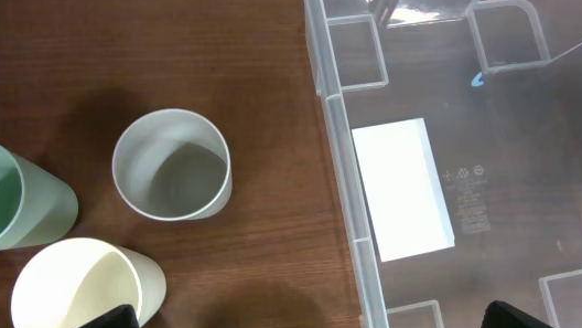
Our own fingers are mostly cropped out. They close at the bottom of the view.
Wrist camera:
1. Is the white cup at x=171, y=152 positioned less than 0.1 m from the arm's fingertips? (yes/no)
No.
